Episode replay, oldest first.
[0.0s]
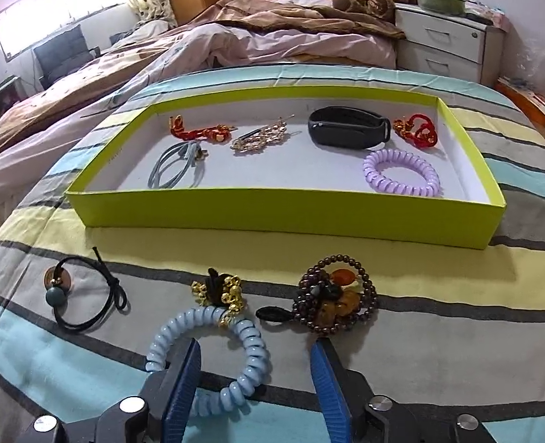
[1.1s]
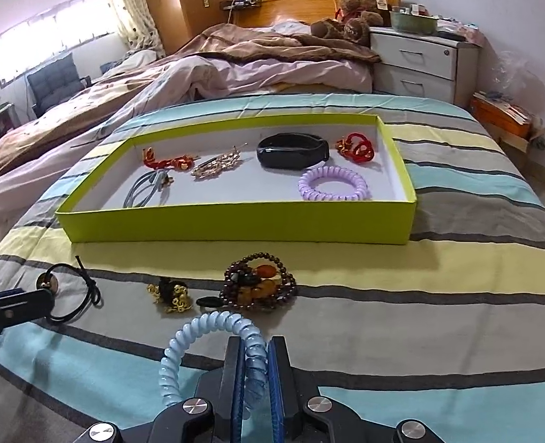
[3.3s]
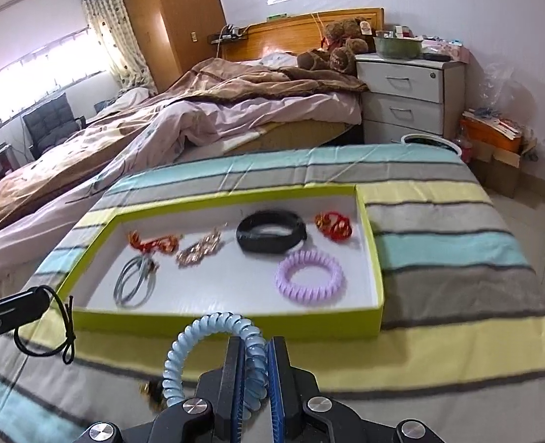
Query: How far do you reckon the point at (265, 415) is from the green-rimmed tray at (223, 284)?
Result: 4.8 inches
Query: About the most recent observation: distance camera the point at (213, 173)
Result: 17.6 inches
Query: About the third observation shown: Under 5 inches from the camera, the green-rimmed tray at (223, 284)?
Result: no
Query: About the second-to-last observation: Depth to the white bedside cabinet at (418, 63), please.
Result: 40.0 inches
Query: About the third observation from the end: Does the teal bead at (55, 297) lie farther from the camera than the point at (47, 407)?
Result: yes
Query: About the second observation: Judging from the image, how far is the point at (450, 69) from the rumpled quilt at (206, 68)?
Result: 35.3 inches
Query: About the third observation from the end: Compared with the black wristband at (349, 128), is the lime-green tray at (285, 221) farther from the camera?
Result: no
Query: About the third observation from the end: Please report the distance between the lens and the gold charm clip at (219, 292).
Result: 5.4 inches
